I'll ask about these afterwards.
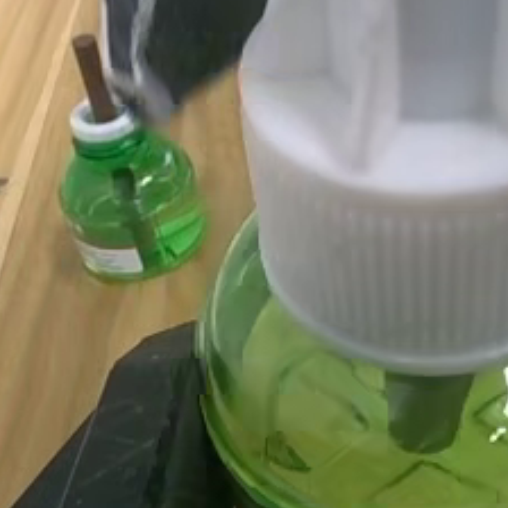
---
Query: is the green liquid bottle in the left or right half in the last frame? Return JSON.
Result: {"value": "left"}
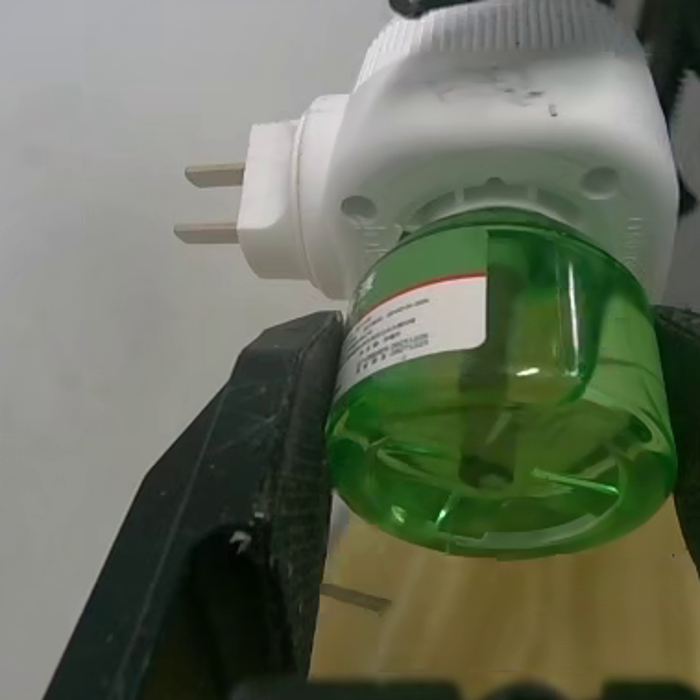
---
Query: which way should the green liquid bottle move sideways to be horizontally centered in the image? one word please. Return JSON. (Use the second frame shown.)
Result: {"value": "left"}
